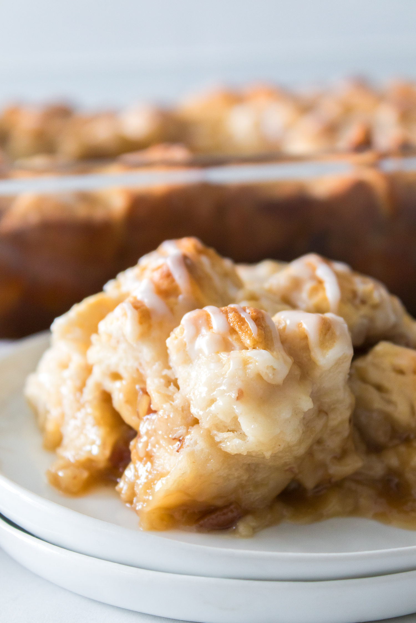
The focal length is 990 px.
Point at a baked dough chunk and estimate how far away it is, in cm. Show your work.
Location: (116, 359)
Edges: (48, 475), (196, 240)
Size in the image = sqrt((196 - 48)**2 + (475 - 240)**2) = 278 px
Actual size ~ 8.3 cm
Distance from the camera = focal length * actual size / size in the image = 990 * 8.3 / 278 = 29.6 cm
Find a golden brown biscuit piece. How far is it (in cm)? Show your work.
Location: (237, 417)
Edges: (140, 517), (335, 318)
Size in the image = sqrt((335 - 140)**2 + (517 - 318)**2) = 279 px
Actual size ~ 7.6 cm
Distance from the camera = focal length * actual size / size in the image = 990 * 7.6 / 279 = 27.0 cm
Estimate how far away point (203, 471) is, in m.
0.266
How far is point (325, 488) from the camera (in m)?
0.284
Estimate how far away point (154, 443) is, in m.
0.278
